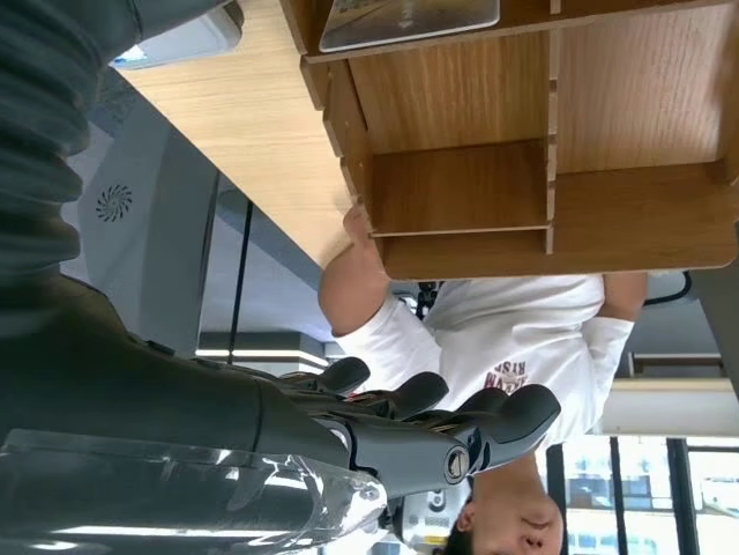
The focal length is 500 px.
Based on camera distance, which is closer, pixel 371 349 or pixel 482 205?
pixel 482 205

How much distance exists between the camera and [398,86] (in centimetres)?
26.7

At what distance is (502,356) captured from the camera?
3.018ft

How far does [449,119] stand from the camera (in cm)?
27.9

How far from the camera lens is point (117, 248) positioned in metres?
1.15

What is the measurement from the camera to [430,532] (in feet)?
6.13

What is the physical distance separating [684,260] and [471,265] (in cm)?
11.6

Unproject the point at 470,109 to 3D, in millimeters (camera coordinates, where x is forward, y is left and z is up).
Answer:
(271, -56, 93)

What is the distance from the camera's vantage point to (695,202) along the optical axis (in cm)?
26.7

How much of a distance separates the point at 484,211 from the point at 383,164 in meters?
0.07

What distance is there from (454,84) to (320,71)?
0.247ft

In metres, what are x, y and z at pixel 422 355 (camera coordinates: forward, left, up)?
(0.858, -0.093, -0.135)

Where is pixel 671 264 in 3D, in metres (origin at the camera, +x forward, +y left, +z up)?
(0.259, -0.165, 0.007)

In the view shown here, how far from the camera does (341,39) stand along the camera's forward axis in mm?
160

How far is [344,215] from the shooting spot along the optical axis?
0.54 m

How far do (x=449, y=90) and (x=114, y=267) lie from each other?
3.486 feet

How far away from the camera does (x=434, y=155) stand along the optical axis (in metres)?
0.29

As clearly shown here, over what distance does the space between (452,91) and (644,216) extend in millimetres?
130

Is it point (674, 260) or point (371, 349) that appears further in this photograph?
point (371, 349)

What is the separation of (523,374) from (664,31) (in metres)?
0.79
